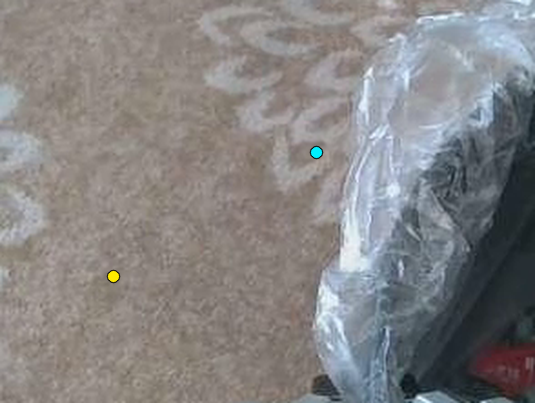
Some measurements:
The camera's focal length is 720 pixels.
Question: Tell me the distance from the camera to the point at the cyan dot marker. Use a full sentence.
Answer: The distance between the lens and the point at the cyan dot marker is 20.2 in.

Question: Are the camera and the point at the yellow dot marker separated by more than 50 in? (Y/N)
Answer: N

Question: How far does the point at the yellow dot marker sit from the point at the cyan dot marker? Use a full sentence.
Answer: The segment joining the point at the cyan dot marker and the point at the yellow dot marker has a length of 6.4 in.

